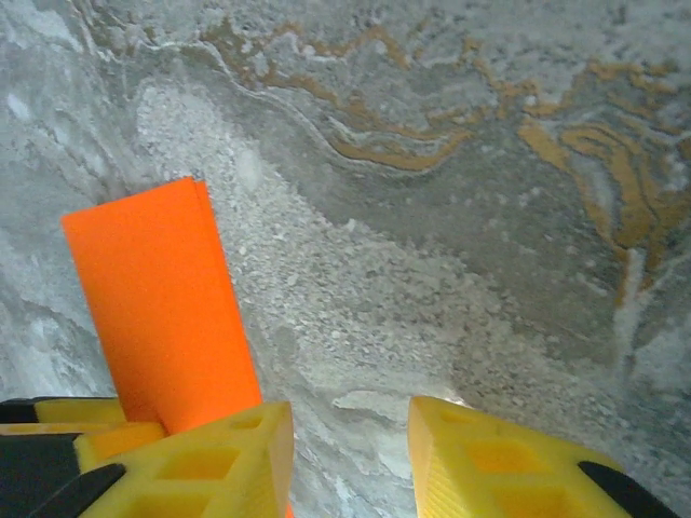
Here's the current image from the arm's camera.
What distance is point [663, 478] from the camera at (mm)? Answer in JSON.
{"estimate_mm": 74}

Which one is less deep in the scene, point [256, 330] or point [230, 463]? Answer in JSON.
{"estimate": "point [230, 463]"}

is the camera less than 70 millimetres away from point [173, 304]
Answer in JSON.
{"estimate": false}

